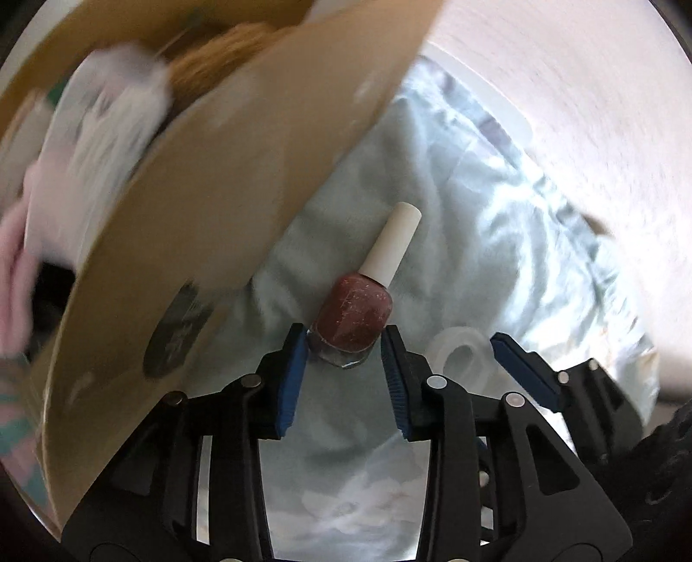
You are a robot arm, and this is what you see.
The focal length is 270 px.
<question>Is the spot at (414,420) out past 4cm from the camera?</question>
<answer>Yep</answer>
<question>What's the depth of the spot at (229,417) in this frame?</question>
<answer>6.1cm</answer>
<question>What is the depth value of the spot at (236,486)?</question>
<answer>4.1cm</answer>
<question>What's the camera depth reading for the spot at (457,398)?</question>
<answer>6.8cm</answer>
<question>Tell me the distance from the viewpoint to the spot at (224,402).</question>
<answer>6.7cm</answer>
<question>I want to know how far the spot at (230,453) is from the camera.</question>
<answer>5.0cm</answer>
<question>camera to the spot at (221,483) distance pls</question>
<answer>4.1cm</answer>
